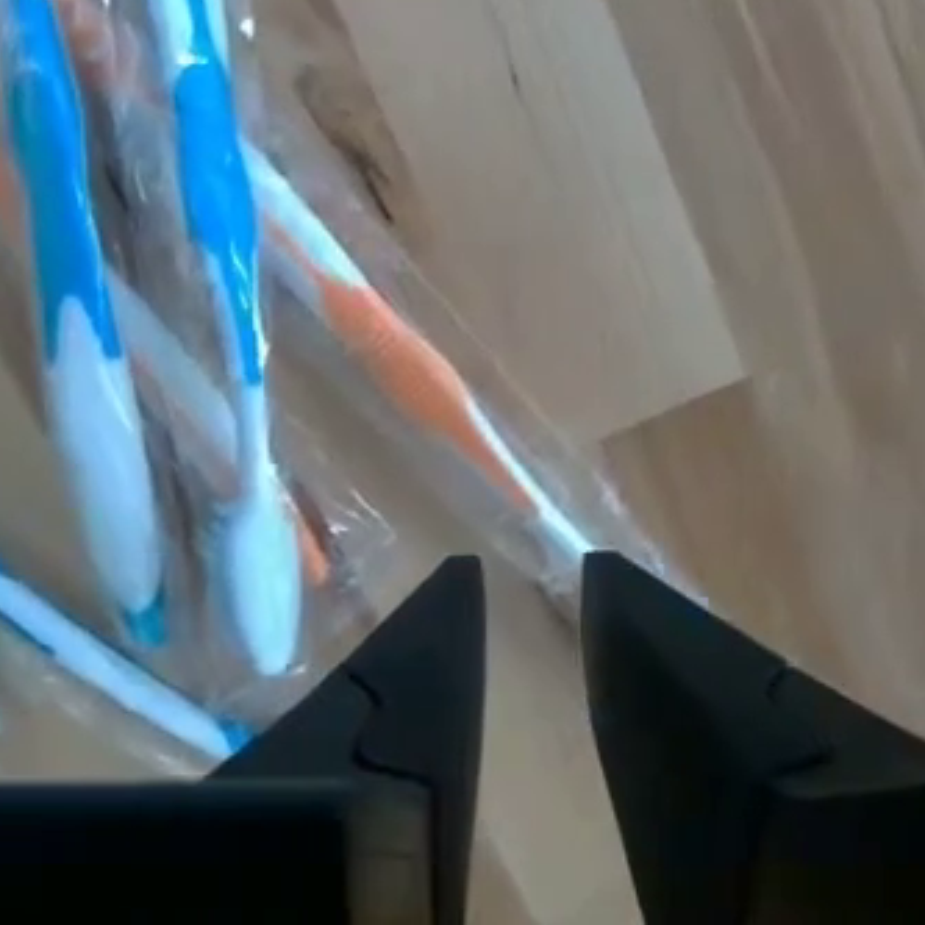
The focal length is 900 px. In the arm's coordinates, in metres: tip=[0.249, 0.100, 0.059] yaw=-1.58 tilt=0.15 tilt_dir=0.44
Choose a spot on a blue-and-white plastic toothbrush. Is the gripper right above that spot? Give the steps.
Blue-and-white plastic toothbrush: at (254, 551)
Where the gripper would land: (536, 443)
Offset right in the image: about -0.052 m
Offset up in the image: about -0.017 m
Image right, in the arm's axes = (cos(yaw), sin(yaw)) = (cos(-1.58), sin(-1.58)) = (-0.009, -1.000)
Image up, in the arm's axes = (-sin(yaw), cos(yaw)) = (1.000, -0.009)
Move = offset right * image right + offset up * image up = -0.052 * (-0.009, -1.000) + (-0.017) * (1.000, -0.009) = (-0.017, 0.052) m
Goal = tip + move = (0.249, 0.100) + (-0.017, 0.052) = (0.232, 0.152) m
Length of the move = sqrt((-0.017)^2 + 0.052^2) = 0.055 m
Lined up (within 0.02 m)? 0.055 >= 0.02, so no
